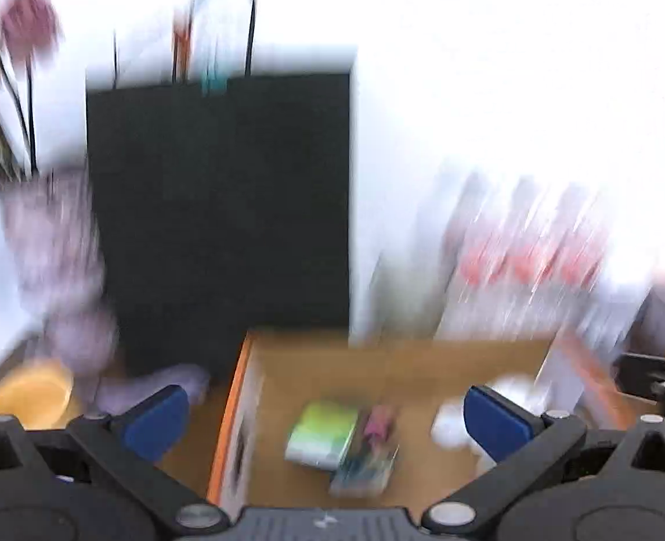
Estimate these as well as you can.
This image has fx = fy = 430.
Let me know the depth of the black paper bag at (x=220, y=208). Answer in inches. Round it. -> About 15in
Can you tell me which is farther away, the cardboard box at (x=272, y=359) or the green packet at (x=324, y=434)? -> The cardboard box
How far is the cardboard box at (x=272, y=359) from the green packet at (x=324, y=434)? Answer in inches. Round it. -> About 4in
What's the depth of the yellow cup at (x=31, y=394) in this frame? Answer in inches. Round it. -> About 13in
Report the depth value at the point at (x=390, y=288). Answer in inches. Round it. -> About 20in
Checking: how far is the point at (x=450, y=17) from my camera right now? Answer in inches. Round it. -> About 15in
